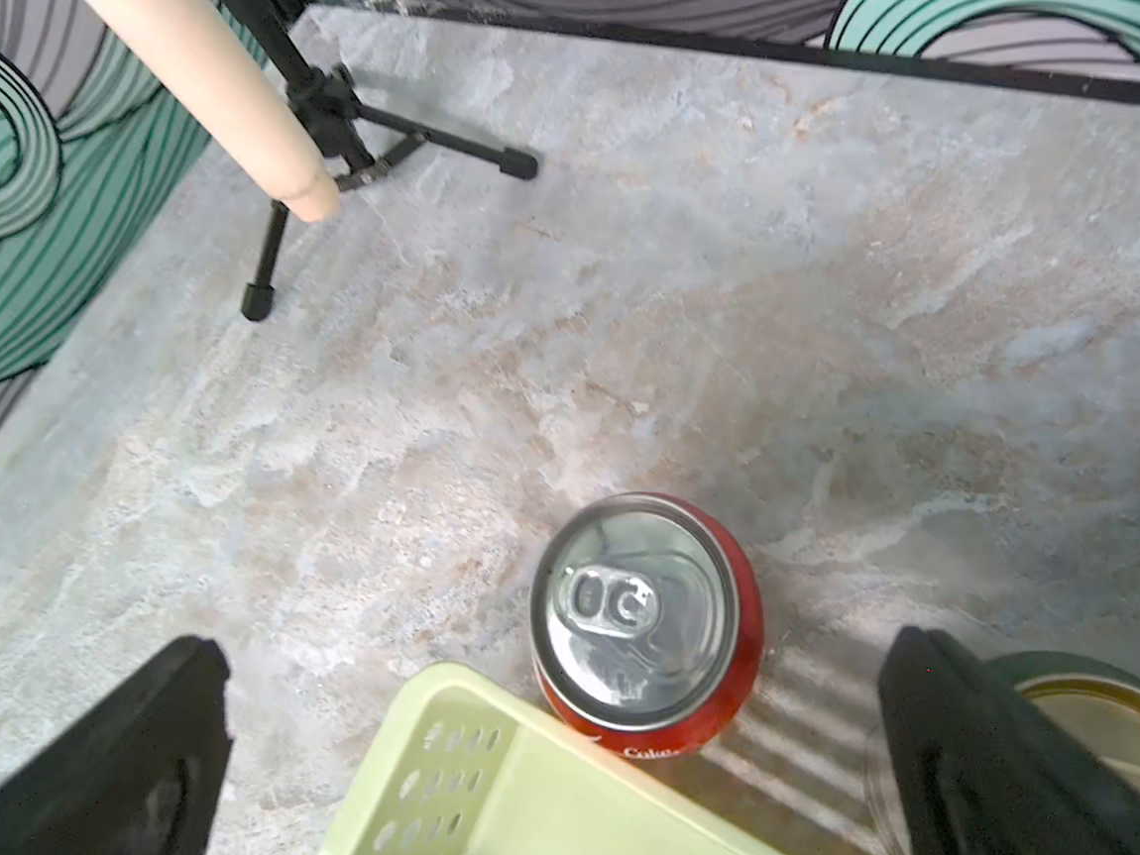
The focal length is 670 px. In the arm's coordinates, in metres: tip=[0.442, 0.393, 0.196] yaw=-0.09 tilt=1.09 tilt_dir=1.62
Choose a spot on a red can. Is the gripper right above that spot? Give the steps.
Red can: at (645, 600)
Going straight down, the gripper lands at: (681, 840)
Gap right in the picture ≈ 0.007 m (measured parallel to the ground, though from here the point appears left of the landing spot)
Gap up in the picture ≈ 0.045 m
Picture right, in the arm's axes = (cos(yaw), sin(yaw)) = (cos(-0.09), sin(-0.09)) = (0.996, -0.090)
Picture up, in the arm's axes = (-sin(yaw), cos(yaw)) = (0.090, 0.996)
Move = gap right × picture right + gap up × picture up = 0.007 × (0.996, -0.090) + 0.045 × (0.090, 0.996) = (0.011, 0.044) m
New position = tip + move = (0.442, 0.393) + (0.011, 0.044) = (0.453, 0.437) m
Length of the move = √(0.011² + 0.044²) = 0.045 m
Lined up (within 0.02 m)? 0.045 ≥ 0.02, so no
